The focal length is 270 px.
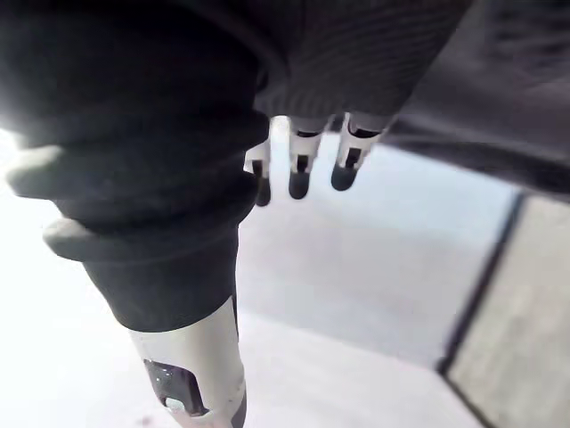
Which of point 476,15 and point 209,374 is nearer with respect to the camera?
point 209,374

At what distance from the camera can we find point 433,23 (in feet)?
0.16

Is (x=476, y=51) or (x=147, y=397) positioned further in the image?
(x=147, y=397)

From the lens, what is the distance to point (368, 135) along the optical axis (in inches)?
4.44

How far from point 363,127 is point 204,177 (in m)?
0.07

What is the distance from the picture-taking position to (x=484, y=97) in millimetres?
141

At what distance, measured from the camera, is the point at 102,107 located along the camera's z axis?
0.04 metres

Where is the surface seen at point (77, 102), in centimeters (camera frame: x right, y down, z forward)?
(-3.1, -1.9, 4.1)

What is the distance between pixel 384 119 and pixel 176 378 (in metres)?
0.10

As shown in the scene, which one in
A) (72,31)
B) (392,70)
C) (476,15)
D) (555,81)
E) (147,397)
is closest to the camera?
(72,31)

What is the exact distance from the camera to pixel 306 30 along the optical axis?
0.161 ft

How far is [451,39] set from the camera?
106mm

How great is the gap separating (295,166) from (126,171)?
125mm

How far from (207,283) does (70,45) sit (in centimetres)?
4.8

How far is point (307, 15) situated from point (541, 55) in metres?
0.12

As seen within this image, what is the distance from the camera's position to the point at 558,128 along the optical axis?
0.16 metres

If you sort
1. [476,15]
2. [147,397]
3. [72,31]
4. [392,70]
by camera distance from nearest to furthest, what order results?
[72,31]
[392,70]
[476,15]
[147,397]

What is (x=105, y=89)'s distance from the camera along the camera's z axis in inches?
1.59

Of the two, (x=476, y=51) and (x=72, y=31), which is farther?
(x=476, y=51)

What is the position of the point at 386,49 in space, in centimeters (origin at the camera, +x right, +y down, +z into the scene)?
(2.2, -3.6, 5.6)

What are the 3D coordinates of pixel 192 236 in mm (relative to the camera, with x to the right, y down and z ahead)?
(-17, 2, 53)

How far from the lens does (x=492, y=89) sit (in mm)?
133

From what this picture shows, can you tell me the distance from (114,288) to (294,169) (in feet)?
0.42
